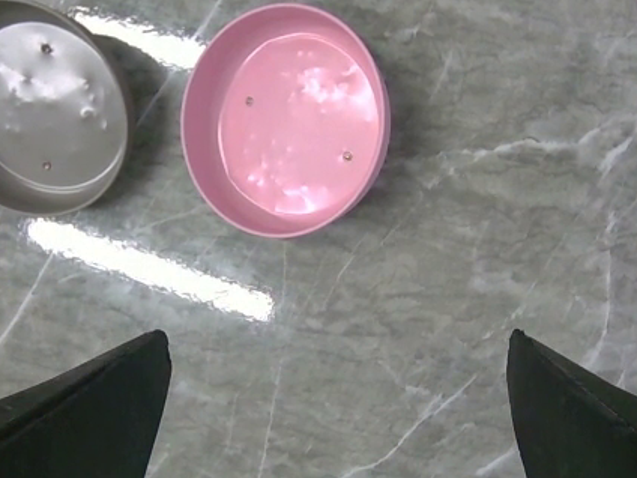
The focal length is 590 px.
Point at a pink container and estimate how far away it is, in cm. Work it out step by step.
Pixel: (286, 114)
Opposite edges: (286, 5), (286, 236)
Size in pixels = 236 - 5 = 231 px
True size ≈ 11.2 cm
Distance from the camera = focal length * true size / size in pixels = 590 * 11.2 / 231 = 28.6 cm
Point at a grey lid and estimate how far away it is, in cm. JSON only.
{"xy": [24, 104], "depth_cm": 32.8}
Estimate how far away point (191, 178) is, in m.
0.332
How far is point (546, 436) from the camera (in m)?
0.117
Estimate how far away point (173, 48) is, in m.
0.323
